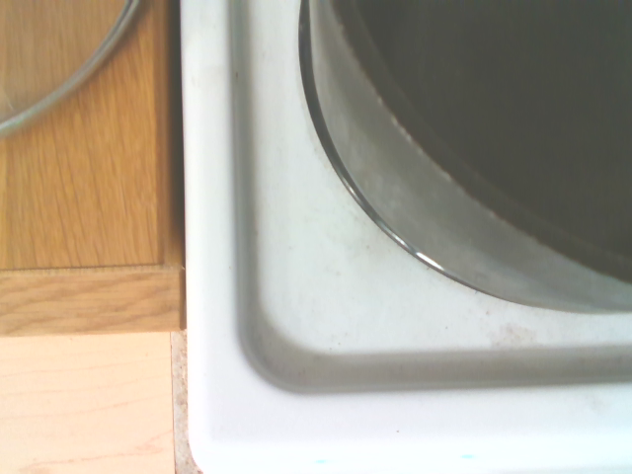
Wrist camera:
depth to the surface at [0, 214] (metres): 0.195
